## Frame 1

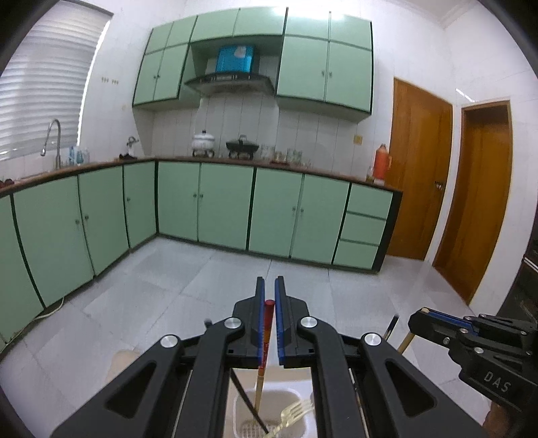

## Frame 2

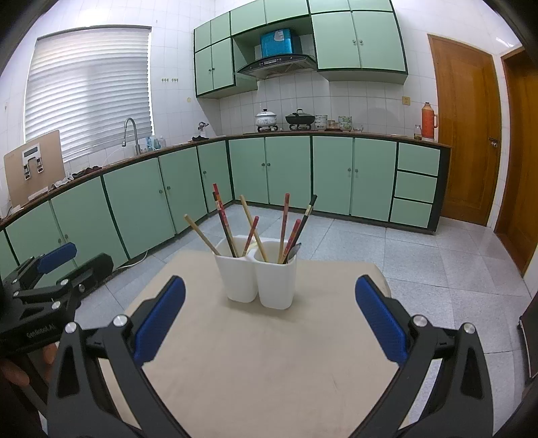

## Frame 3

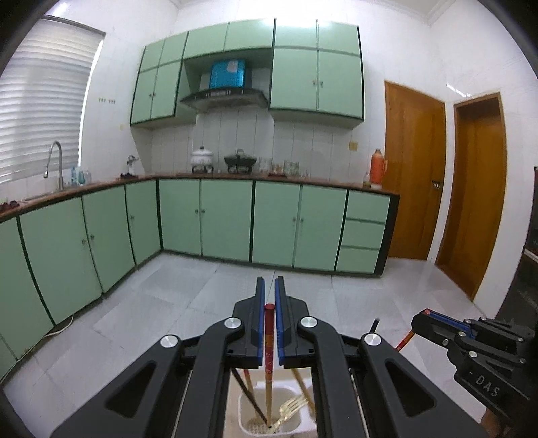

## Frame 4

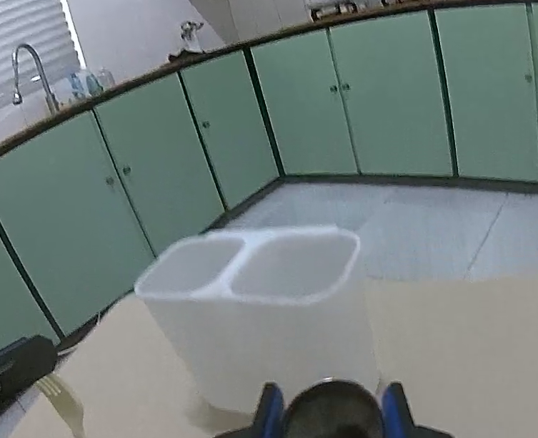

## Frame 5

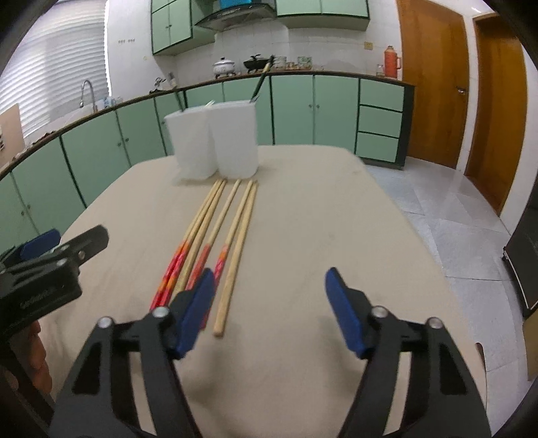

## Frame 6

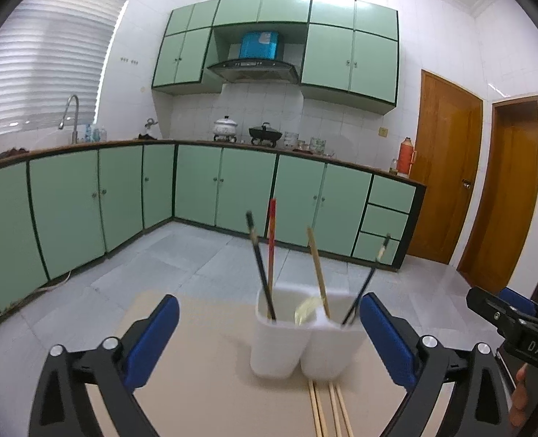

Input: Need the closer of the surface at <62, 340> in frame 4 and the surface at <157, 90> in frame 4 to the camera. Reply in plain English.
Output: That would be the surface at <62, 340> in frame 4.
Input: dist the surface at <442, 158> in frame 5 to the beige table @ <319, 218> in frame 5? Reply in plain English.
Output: Best guess: 2.57 m.
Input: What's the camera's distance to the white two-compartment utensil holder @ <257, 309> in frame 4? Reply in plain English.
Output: I'd estimate 0.25 m.
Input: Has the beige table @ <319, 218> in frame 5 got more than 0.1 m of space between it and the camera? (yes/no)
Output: Yes
